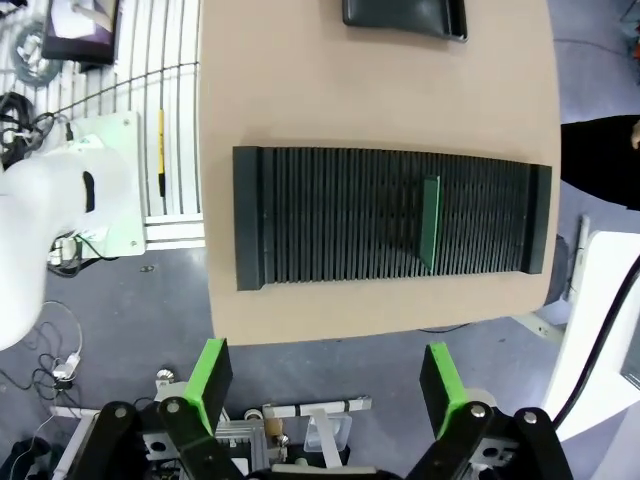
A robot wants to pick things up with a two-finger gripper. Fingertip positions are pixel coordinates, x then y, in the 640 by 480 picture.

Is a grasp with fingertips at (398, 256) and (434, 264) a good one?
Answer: No

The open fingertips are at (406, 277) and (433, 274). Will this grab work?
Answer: No

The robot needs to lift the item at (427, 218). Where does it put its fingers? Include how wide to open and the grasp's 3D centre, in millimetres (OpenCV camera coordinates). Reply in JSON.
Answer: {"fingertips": [[413, 219], [439, 222]], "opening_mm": 39, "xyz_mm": [139, -38, 450]}

